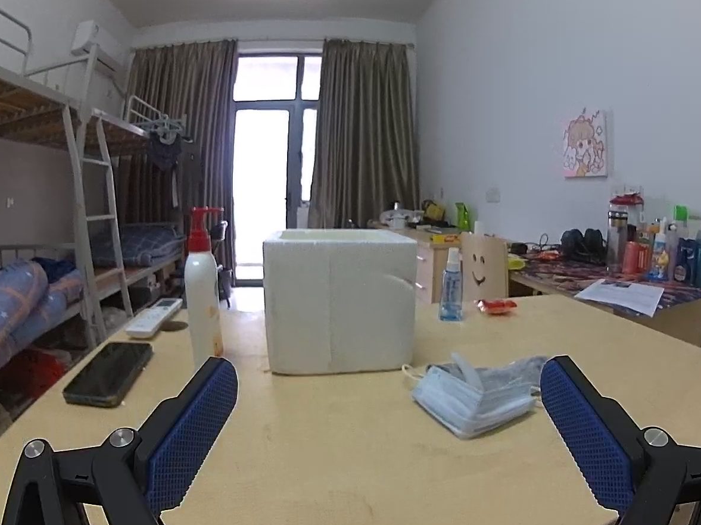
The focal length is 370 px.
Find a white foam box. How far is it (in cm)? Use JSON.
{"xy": [340, 290], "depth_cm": 40.9}
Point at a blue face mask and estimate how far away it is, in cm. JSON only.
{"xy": [469, 400], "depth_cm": 30.4}
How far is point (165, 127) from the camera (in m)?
2.54
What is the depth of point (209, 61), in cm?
329.4
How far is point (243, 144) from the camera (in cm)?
368.9
